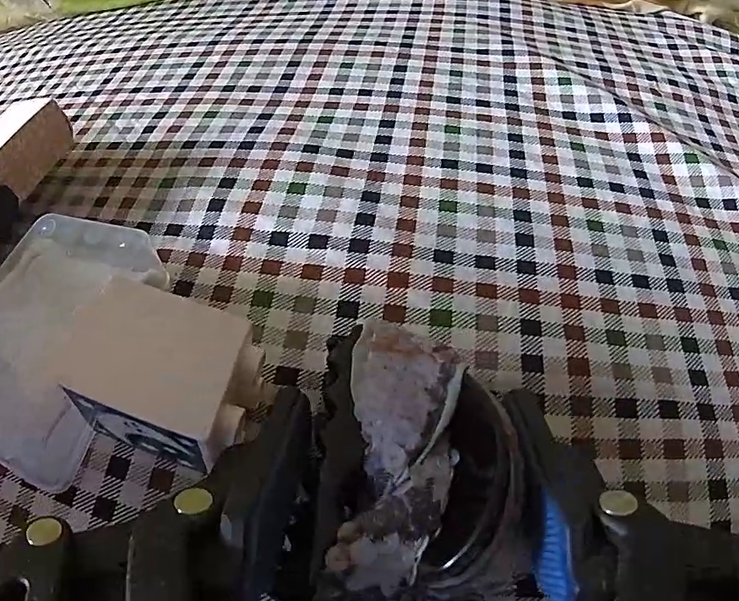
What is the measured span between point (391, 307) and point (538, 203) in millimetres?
71

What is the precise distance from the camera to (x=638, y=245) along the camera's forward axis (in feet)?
0.55

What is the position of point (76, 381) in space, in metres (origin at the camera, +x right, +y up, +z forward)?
(-0.064, -0.018, 0.099)

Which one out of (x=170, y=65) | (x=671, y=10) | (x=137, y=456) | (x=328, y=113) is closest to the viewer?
(x=137, y=456)

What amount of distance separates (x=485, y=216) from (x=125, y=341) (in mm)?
124

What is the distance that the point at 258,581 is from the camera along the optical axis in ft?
0.23

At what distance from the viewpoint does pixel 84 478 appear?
0.12 m

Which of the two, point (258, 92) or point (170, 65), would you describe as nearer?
point (258, 92)

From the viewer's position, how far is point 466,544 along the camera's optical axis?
0.08m

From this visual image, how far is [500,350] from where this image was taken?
0.472ft

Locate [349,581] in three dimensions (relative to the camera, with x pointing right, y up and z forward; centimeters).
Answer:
(-0.4, -5.0, 8.2)

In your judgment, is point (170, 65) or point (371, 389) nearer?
point (371, 389)

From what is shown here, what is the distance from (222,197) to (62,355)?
98 millimetres

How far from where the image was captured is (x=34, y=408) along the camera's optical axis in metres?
0.11

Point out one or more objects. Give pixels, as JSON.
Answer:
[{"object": "clear lid", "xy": [41, 329]}]

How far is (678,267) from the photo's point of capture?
16.1 centimetres

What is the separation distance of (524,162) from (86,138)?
203 millimetres

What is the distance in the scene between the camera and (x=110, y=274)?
0.14 meters
